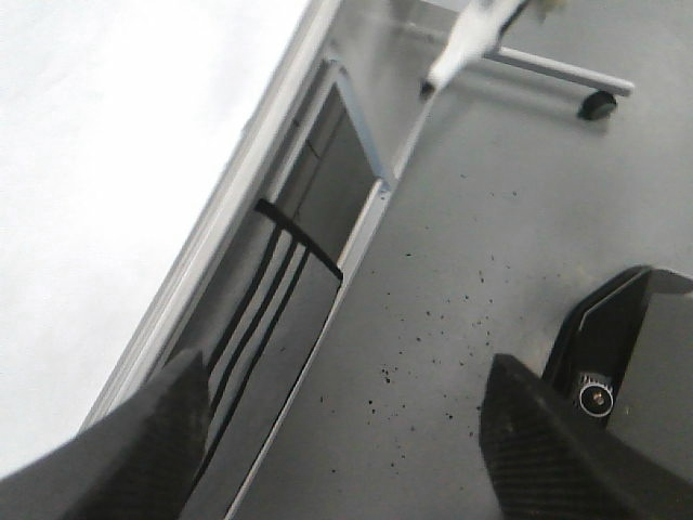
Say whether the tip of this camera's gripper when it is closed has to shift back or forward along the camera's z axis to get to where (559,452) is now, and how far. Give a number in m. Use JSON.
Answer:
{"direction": "back", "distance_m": 0.038}

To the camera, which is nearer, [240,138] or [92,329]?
[92,329]

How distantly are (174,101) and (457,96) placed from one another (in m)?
0.980

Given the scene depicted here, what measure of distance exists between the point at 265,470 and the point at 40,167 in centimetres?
91.4

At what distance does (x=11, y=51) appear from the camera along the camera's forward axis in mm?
232

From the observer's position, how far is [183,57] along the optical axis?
0.280 metres

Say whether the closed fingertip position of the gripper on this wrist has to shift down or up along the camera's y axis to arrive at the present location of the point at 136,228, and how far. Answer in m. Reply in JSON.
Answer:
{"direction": "up", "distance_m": 0.038}

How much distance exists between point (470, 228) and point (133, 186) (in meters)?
0.885

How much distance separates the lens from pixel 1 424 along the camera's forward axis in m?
0.257

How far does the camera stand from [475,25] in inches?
6.12

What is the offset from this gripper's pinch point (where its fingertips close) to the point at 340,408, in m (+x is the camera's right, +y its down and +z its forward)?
(-0.012, 0.297, 0.918)

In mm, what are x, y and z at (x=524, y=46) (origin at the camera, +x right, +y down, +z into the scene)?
(388, -419, 1175)

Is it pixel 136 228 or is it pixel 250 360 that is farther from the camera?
pixel 250 360

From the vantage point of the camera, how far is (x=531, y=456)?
8.8cm

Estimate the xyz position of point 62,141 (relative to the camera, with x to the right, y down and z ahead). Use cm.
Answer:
(-13.3, -4.5, 25.1)

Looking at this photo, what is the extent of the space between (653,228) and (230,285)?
2.953 ft

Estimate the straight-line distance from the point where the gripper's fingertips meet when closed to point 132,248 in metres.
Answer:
0.201

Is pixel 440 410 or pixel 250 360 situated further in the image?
pixel 440 410

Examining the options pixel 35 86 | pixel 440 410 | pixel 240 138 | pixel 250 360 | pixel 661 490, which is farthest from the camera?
pixel 440 410

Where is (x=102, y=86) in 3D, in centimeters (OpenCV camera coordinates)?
(-11.7, -7.3, 25.8)

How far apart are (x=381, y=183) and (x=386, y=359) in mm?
466

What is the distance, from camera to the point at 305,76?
1.080 feet

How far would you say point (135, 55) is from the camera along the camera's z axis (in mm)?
265

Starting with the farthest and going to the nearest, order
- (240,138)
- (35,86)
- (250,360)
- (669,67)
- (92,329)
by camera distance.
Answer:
1. (669,67)
2. (250,360)
3. (240,138)
4. (92,329)
5. (35,86)

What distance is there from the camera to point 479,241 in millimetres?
1073

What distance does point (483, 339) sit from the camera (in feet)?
3.340

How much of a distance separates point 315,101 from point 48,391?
0.279m
